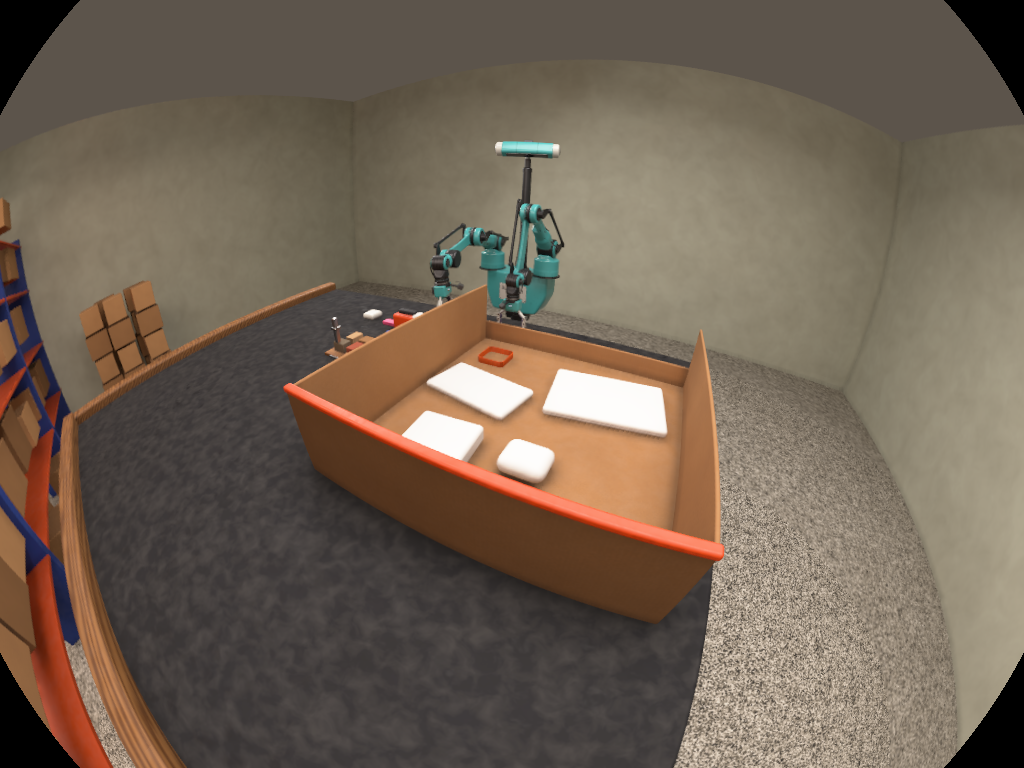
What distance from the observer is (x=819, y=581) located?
1216 mm

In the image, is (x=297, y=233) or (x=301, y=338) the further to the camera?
(x=297, y=233)

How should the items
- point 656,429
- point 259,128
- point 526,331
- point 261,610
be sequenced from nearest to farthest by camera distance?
point 261,610, point 656,429, point 526,331, point 259,128

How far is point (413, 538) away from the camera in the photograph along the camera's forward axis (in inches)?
31.05

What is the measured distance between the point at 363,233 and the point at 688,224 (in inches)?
200.95

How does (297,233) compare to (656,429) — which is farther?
(297,233)

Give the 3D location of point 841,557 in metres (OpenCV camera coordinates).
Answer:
(2.097, 1.104, 1.303)

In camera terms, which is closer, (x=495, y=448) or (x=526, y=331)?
(x=495, y=448)

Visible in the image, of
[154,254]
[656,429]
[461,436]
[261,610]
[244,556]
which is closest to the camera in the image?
[261,610]

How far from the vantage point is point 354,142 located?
4.54 m

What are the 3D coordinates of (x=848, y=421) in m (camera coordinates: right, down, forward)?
(3.746, 0.417, 2.576)

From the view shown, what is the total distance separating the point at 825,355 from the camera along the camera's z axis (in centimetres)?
311.8

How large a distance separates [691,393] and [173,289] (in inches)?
209.28

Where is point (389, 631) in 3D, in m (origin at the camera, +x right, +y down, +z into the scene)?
(-0.256, 0.517, 0.570)

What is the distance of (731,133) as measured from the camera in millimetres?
2576

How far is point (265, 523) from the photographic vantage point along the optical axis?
2.452 feet

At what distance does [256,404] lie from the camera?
1212 mm

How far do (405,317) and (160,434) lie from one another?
142.3cm

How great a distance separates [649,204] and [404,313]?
10.339 feet

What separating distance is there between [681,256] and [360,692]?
4362mm

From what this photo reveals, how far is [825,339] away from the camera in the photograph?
9.994 ft

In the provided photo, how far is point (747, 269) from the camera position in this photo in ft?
10.59

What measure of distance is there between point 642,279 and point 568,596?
12.890 ft
